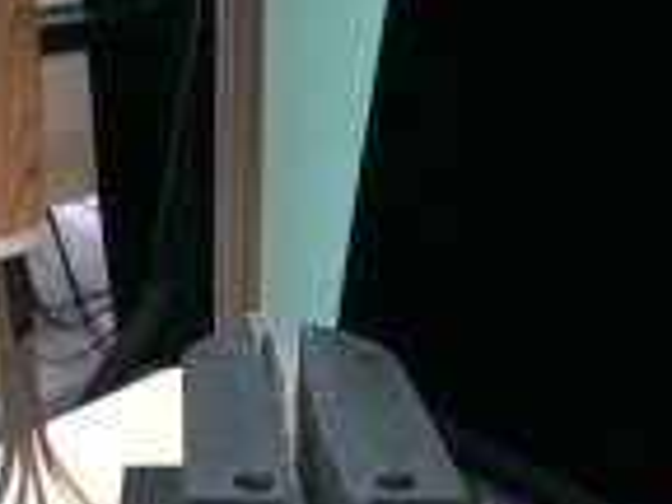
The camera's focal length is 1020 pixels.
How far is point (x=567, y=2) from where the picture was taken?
100.6 cm.
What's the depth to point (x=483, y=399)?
121.3 cm.
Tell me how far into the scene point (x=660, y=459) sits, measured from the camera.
109.0 cm.
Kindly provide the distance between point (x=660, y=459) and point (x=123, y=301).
86.1 cm.
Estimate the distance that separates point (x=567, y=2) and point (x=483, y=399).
45.3 cm.
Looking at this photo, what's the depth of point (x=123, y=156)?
151.3 cm.
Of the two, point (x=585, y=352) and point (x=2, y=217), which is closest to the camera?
Point (x=2, y=217).
